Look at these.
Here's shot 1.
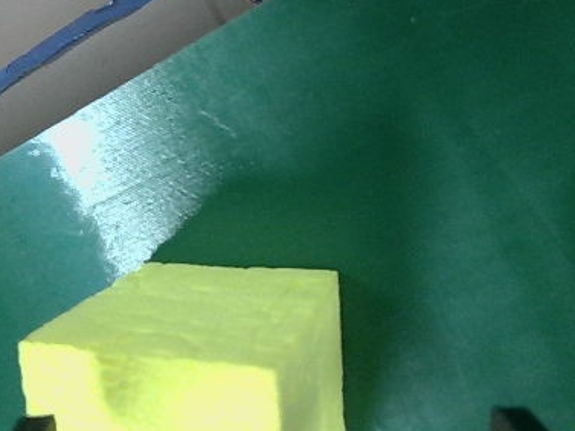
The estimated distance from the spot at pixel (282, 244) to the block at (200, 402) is 2 inches.
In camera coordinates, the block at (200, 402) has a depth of 6 inches.
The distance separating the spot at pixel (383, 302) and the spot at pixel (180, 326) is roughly 2 inches.
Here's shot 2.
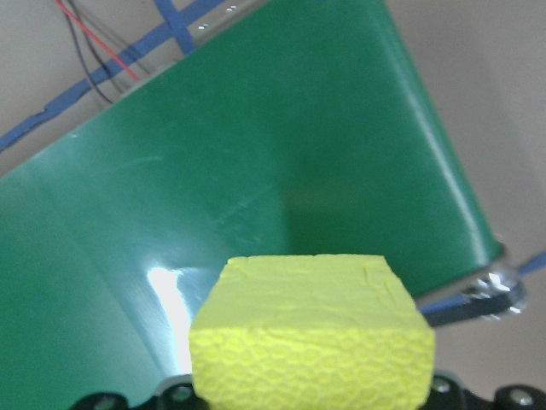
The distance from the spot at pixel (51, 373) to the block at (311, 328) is 7 inches.
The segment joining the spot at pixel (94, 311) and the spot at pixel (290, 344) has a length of 6 inches.
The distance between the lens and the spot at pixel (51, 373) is 9 inches.
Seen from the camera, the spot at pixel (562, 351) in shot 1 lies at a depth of 7 inches.
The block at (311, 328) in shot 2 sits 4 inches from the camera.
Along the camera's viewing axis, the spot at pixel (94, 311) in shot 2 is 8 inches out.
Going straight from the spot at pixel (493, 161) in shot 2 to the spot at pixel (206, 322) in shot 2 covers 8 inches.
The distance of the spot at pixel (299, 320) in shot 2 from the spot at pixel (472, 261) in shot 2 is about 4 inches.
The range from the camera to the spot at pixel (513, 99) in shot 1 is 7 inches.
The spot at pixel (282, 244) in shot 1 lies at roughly 8 inches from the camera.
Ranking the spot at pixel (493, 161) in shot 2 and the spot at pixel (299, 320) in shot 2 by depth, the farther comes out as the spot at pixel (493, 161) in shot 2.
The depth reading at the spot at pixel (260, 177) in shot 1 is 8 inches.
